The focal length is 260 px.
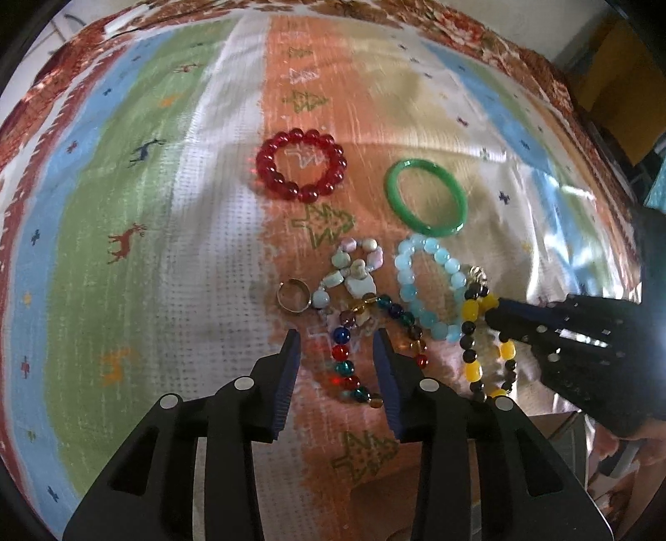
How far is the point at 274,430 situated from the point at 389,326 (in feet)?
0.334

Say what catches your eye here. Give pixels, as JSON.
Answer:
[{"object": "plain metal ring", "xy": [294, 295]}, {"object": "multicoloured bead bracelet", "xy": [375, 341]}, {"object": "red bead bracelet", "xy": [299, 165]}, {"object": "pastel stone bracelet", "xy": [354, 269]}, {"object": "green bangle", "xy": [424, 198]}]

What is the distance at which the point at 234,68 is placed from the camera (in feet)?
0.677

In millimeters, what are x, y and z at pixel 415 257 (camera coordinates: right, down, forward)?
(54, -12, 172)

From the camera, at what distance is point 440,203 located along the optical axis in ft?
0.639

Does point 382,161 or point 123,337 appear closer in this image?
point 123,337

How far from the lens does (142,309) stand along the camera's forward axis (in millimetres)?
118

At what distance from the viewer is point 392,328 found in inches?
5.95

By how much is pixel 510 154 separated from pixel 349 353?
1.048ft

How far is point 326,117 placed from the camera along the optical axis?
200mm

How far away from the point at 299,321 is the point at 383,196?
4.38 inches

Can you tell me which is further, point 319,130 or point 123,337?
point 319,130

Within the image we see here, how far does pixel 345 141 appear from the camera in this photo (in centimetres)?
19.5

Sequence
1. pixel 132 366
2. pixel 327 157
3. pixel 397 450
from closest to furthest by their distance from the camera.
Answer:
pixel 132 366
pixel 397 450
pixel 327 157

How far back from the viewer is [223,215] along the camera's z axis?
5.90 inches

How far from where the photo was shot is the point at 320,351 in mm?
137

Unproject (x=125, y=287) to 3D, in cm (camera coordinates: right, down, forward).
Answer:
(-13.2, 0.8, 11.9)

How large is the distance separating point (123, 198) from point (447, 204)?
0.853 ft
